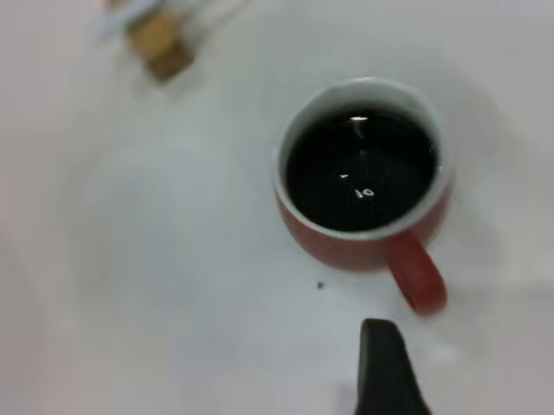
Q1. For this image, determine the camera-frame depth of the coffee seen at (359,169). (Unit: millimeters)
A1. Its depth is about 325 mm.

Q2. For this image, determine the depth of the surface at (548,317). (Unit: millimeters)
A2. Its depth is about 302 mm.

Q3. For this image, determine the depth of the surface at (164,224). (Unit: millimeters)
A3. Its depth is about 341 mm.

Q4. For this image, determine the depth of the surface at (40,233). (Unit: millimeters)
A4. Its depth is about 352 mm.

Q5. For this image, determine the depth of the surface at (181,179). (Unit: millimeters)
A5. Its depth is about 347 mm.

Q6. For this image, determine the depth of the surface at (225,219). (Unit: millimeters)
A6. Its depth is about 336 mm.

